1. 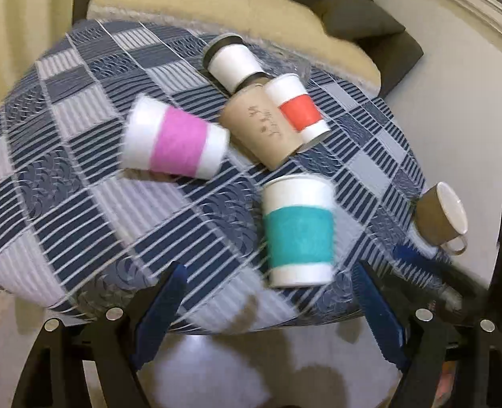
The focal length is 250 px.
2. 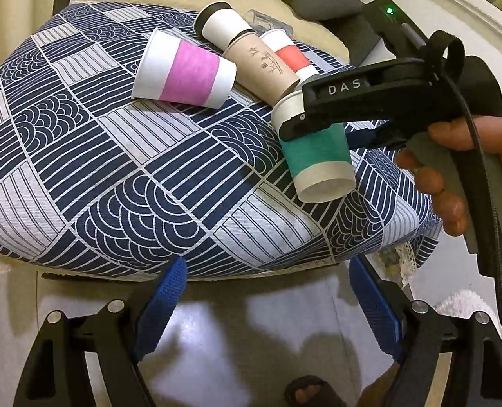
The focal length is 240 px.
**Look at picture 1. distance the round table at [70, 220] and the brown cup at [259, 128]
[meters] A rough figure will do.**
about 0.21 meters

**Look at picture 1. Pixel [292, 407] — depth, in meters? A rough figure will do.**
about 0.50 meters

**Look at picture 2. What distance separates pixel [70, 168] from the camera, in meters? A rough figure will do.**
about 0.15 meters

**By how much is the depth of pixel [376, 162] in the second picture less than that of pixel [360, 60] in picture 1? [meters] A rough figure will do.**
0.45 meters

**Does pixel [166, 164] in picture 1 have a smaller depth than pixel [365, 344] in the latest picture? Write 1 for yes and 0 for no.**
1

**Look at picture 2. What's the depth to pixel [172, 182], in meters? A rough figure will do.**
about 0.18 meters

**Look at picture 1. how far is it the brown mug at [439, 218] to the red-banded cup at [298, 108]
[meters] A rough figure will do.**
about 0.28 meters

